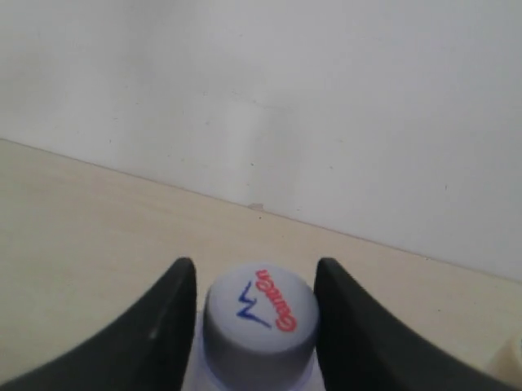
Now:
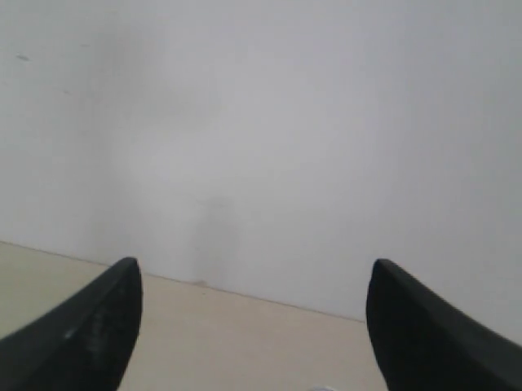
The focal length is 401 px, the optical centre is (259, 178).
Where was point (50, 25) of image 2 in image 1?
out of view
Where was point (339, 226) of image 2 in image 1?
[438, 134]
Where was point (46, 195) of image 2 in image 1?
[77, 90]
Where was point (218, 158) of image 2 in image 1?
[284, 39]
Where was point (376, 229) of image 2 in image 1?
[489, 139]
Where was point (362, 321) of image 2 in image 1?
[449, 258]
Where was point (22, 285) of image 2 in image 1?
[51, 190]
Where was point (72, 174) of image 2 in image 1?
[106, 63]
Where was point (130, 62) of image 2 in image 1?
out of view
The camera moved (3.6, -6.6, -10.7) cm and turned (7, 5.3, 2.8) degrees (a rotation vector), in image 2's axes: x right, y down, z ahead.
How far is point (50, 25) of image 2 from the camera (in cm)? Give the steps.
Match in image 1: out of view, so can't triangulate
Depth ≈ 52.2 cm
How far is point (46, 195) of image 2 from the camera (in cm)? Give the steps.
Match in image 1: (77, 90)
Lens distortion: small
Corrected for the turn = (77, 90) rotated by (-7, -5.3, -2.8) degrees = (31, 147)
Shift in y = 147 − 195 = -48 px
Pixels from centre = 147 − 178 = -31 px
Depth = (focal length × move down − pixels from centre × move ahead) ÷ shift = (401 × (-6.6) − (-31) × (-10.7)) ÷ (-48) = (-2646.6 − 331.7) ÷ (-48) = -2978.3 ÷ (-48) = 62.0 cm
